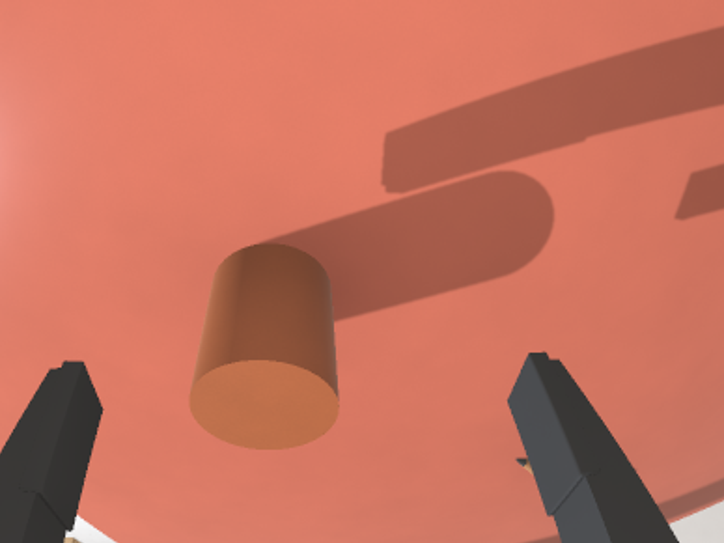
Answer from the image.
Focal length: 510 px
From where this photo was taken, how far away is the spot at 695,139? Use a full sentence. The distance between the lens and the spot at 695,139 is 14.5 centimetres.
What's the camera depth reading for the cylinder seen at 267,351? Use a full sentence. In camera coordinates, the cylinder seen at 267,351 has a depth of 12.0 centimetres.
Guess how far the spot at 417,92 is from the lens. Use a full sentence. The photo places the spot at 417,92 at a depth of 13.1 centimetres.
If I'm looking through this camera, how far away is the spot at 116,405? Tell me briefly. The spot at 116,405 is at a depth of 20.1 centimetres.
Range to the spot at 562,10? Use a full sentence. The camera is separated from the spot at 562,10 by 11.9 centimetres.
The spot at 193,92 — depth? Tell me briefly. The depth of the spot at 193,92 is 12.4 centimetres.
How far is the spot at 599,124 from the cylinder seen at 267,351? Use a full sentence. A string stretched from the spot at 599,124 to the cylinder seen at 267,351 would measure 11.8 centimetres.
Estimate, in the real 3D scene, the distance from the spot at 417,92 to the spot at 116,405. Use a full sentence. The direct distance between the spot at 417,92 and the spot at 116,405 works out to 17.9 centimetres.
